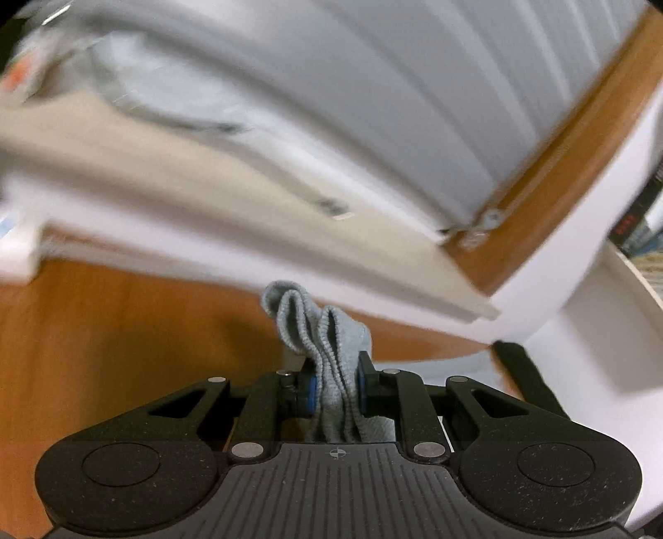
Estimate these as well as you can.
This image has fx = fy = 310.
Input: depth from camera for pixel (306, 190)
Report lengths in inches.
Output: 10.9 inches
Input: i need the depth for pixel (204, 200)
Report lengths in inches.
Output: 8.2 inches
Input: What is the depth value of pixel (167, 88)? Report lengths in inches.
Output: 8.0 inches
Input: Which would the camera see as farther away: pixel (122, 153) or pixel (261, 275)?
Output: pixel (261, 275)
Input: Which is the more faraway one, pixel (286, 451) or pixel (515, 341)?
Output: pixel (515, 341)
